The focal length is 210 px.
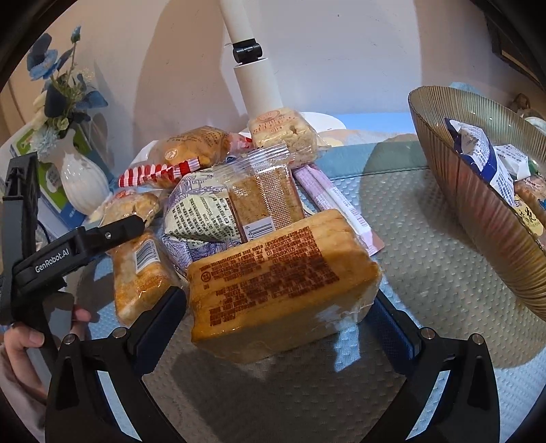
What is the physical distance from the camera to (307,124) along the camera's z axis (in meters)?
0.16

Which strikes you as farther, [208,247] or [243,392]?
[208,247]

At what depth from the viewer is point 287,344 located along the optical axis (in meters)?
0.09

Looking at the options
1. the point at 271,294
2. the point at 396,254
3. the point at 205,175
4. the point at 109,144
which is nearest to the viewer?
the point at 271,294

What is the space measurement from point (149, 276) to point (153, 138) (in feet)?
1.15

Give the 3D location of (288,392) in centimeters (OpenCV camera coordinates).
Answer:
(0.8, 8.8, 8.4)

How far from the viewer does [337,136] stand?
20.4 centimetres

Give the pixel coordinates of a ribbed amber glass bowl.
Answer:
(478, 218)

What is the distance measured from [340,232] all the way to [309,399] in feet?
0.28

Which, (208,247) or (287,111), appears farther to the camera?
(287,111)

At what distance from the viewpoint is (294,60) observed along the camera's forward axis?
9.35 inches

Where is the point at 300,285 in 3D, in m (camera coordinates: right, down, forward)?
(0.009, 0.020, 0.068)

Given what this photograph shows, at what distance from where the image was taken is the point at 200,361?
0.353 ft

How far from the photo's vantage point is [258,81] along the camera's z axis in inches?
8.21

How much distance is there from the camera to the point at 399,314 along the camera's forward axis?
0.07 meters

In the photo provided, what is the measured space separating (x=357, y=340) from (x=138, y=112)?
46.2cm

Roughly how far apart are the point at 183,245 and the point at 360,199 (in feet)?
0.43

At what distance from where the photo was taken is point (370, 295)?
0.243 ft
